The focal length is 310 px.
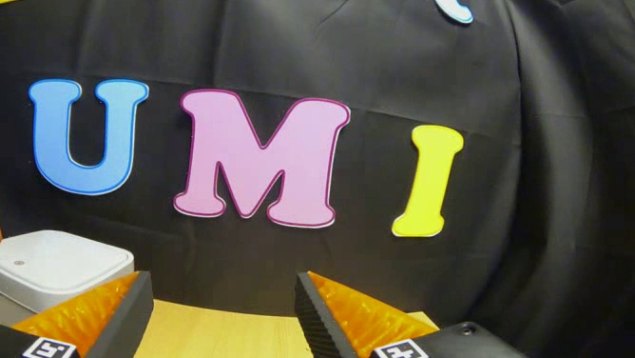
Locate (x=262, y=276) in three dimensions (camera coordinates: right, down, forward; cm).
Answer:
(-11.0, 25.1, 64.3)

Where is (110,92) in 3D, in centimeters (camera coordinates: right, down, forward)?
(-41.0, -20.0, 48.1)

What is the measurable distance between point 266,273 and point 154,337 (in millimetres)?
301

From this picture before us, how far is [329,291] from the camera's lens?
0.424ft

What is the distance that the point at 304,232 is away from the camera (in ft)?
2.059

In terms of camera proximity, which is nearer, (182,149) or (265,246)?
(182,149)

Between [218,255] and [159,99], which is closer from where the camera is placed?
[159,99]

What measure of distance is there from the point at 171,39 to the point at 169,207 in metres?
0.402

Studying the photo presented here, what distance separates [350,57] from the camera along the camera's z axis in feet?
1.928

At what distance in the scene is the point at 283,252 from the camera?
632 mm

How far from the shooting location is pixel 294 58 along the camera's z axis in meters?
0.562

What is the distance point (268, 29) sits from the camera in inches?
21.36

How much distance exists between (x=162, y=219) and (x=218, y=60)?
0.395m

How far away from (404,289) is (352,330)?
2.322 feet

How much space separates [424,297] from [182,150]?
2.440ft

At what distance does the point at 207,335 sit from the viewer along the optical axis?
564mm

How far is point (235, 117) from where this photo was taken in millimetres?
548

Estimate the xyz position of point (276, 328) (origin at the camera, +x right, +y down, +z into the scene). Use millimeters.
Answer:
(-69, 413, 648)

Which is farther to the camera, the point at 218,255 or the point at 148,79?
the point at 218,255

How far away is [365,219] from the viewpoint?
0.647 m

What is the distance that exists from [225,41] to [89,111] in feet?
1.116
